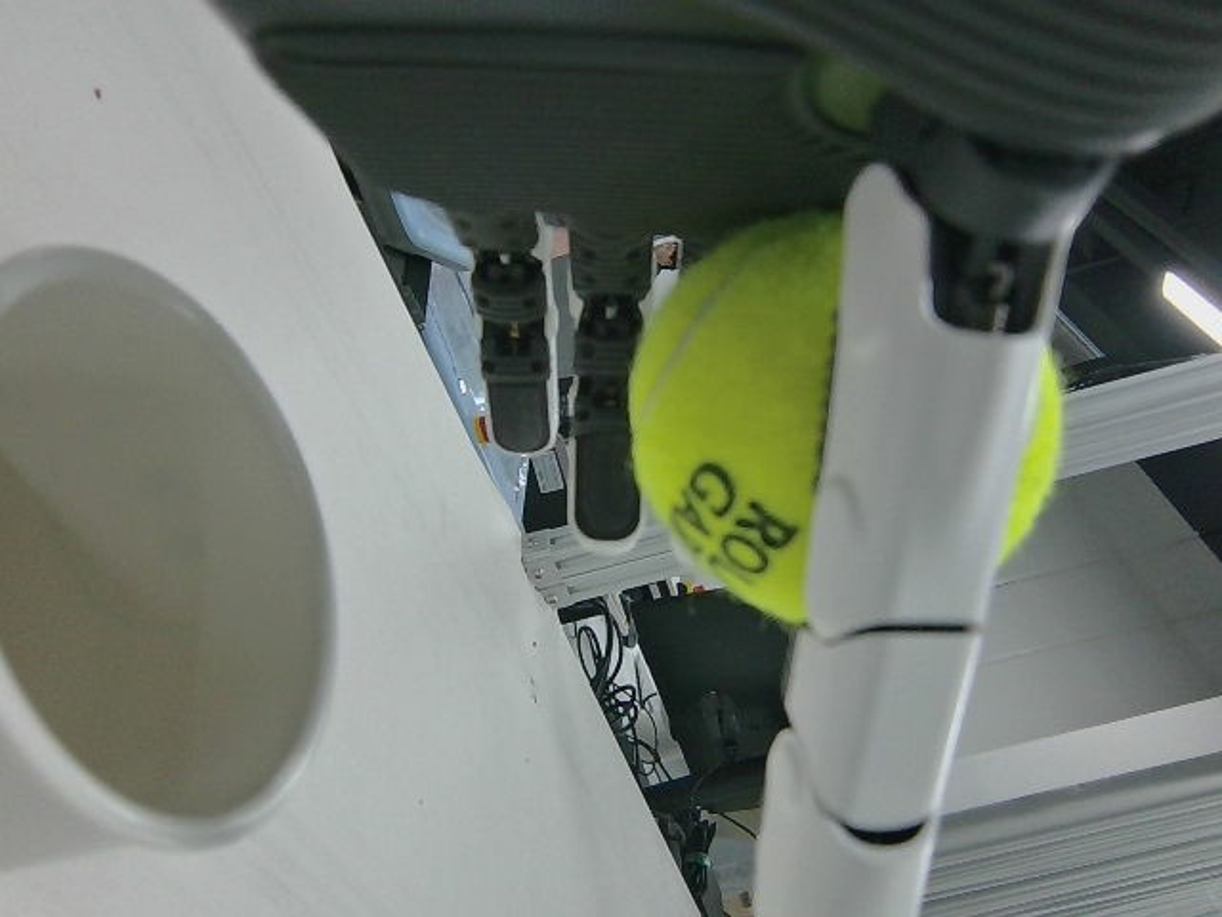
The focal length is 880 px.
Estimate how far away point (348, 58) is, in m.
0.077
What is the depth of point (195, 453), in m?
0.179
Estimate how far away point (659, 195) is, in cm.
9.1
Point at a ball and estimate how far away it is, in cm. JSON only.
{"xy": [732, 367], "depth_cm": 9.5}
